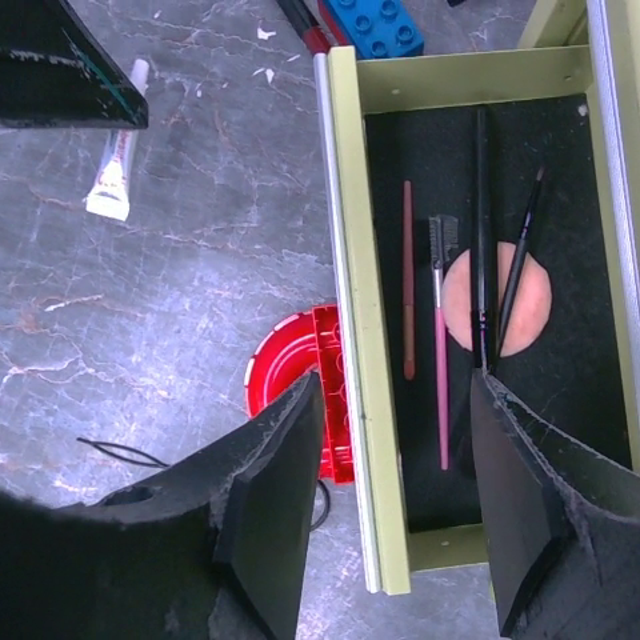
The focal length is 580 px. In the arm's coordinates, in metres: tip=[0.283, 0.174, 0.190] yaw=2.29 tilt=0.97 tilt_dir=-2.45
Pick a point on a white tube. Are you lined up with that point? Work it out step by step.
White tube: pixel (108, 199)
Going straight down, the gripper lands at: (391, 379)
Offset right in the image ≈ -0.161 m
Offset up in the image ≈ 0.102 m
Image right, in the arm's axes = (cos(yaw), sin(yaw)) = (cos(2.29), sin(2.29)) = (-0.659, 0.752)
Image up, in the arm's axes = (-sin(yaw), cos(yaw)) = (-0.752, -0.659)
Move = offset right · image right + offset up · image up = -0.161 · (-0.659, 0.752) + 0.102 · (-0.752, -0.659) = (0.029, -0.188) m
Goal = tip + move = (0.283, 0.174) + (0.029, -0.188) = (0.312, -0.014) m
Length of the move = √(0.029² + (-0.188)²) = 0.190 m
Lined up (within 0.02 m)? 0.190 ≥ 0.02, so no
